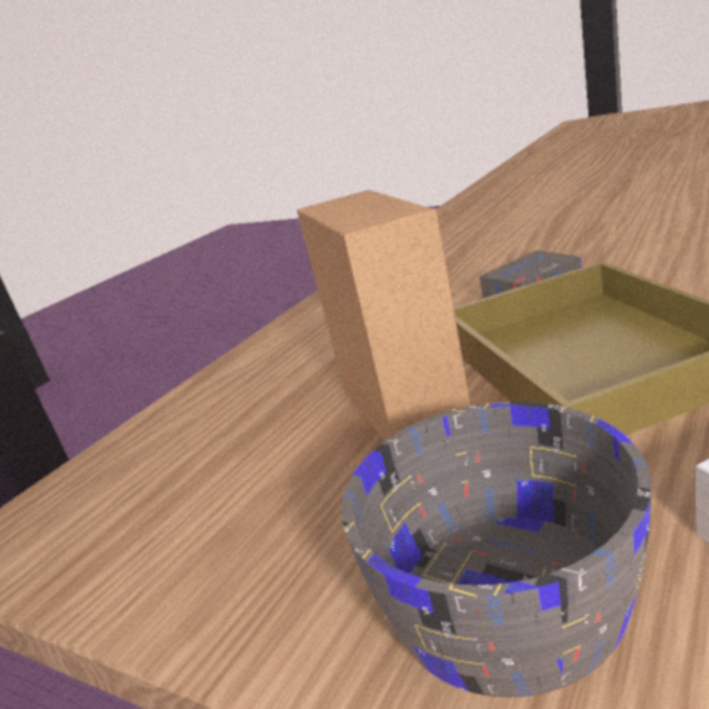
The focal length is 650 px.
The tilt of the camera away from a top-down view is 67°.
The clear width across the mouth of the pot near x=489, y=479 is 125 mm.
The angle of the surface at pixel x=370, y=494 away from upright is 4°.
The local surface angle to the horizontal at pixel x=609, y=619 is 80°.
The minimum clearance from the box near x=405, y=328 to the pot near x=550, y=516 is 78 mm.
